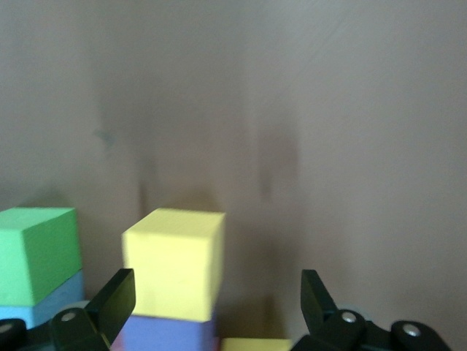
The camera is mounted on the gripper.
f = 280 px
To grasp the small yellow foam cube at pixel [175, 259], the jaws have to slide left.
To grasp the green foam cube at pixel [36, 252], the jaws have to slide left.
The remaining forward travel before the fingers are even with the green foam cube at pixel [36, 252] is 1.9 inches.
